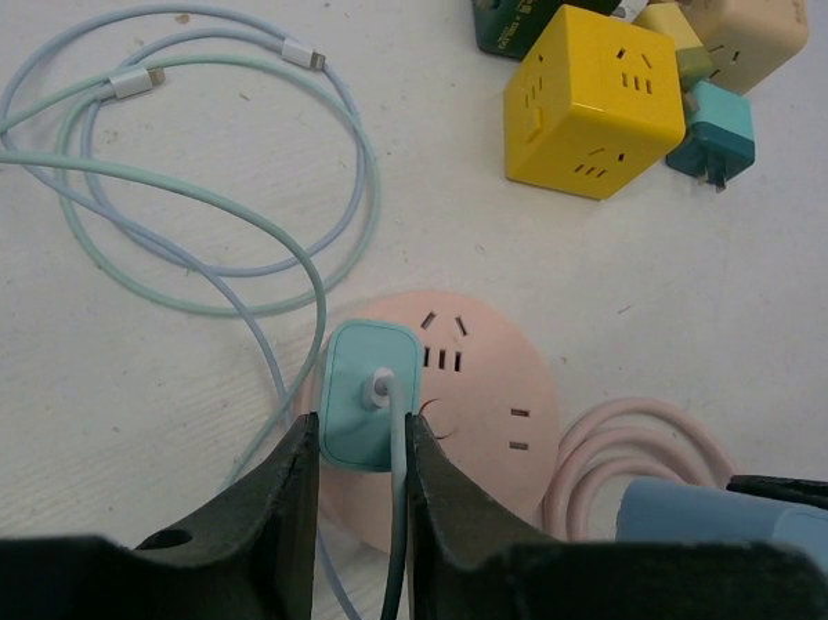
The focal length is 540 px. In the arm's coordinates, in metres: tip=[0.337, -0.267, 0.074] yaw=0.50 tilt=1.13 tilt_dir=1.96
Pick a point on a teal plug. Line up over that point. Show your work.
Teal plug: pixel (364, 345)
Spot straight below the gripper: (366, 424)
Gap right in the image ≈ -0.001 m
Gap up in the image ≈ 0.021 m
Image right, in the arm's axes = (cos(yaw), sin(yaw)) = (cos(0.50), sin(0.50)) = (0.878, 0.479)
Image up, in the arm's axes = (-sin(yaw), cos(yaw)) = (-0.479, 0.878)
Move = gap right × image right + gap up × image up = -0.001 × (0.878, 0.479) + 0.021 × (-0.479, 0.878) = (-0.011, 0.018) m
Target = tip + move = (0.337, -0.267) + (-0.011, 0.018) = (0.326, -0.249) m
Length of the move = √((-0.011)² + 0.018²) = 0.021 m
Already lined up (within 0.02 m)? 0.021 ≥ 0.02, so no
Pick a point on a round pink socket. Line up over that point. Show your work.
Round pink socket: pixel (490, 408)
Spot straight below the gripper: (366, 424)
Gap right in the image ≈ 0.057 m
Gap up in the image ≈ 0.012 m
Image right, in the arm's axes = (cos(yaw), sin(yaw)) = (cos(0.50), sin(0.50)) = (0.878, 0.479)
Image up, in the arm's axes = (-sin(yaw), cos(yaw)) = (-0.479, 0.878)
Move = gap right × image right + gap up × image up = 0.057 × (0.878, 0.479) + 0.012 × (-0.479, 0.878) = (0.044, 0.038) m
Target = tip + move = (0.337, -0.267) + (0.044, 0.038) = (0.381, -0.229) m
Length of the move = √(0.044² + 0.038²) = 0.058 m
Already lined up (within 0.02 m)? 0.058 ≥ 0.02, so no
